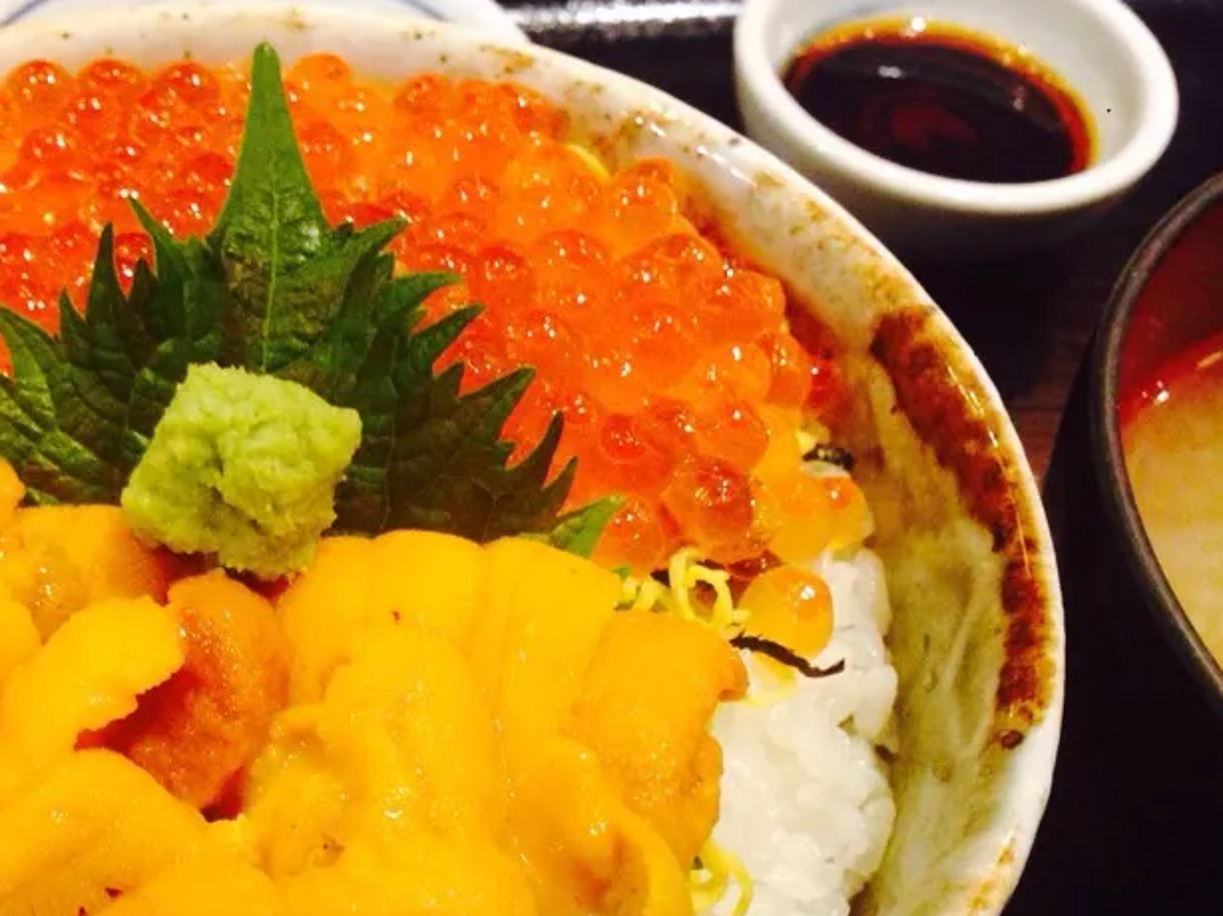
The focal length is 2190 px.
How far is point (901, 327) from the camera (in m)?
0.251
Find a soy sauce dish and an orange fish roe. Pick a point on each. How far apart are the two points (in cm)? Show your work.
Soy sauce dish: at (953, 88), depth ≈ 36.8 cm
Orange fish roe: at (369, 150), depth ≈ 27.6 cm
Offset in the image plane ≈ 10.6 cm
Depth offset = 36.8 - 27.6 = 9.2 cm
Distance = √(offset in the image plane² + depth offset²) = √(10.6² + 9.2²) = 14.0 cm
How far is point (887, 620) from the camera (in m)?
0.254
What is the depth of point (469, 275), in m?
0.260
